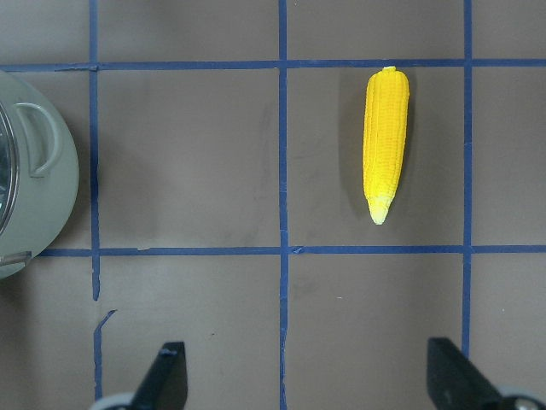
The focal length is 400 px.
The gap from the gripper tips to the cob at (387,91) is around 0.374 metres.
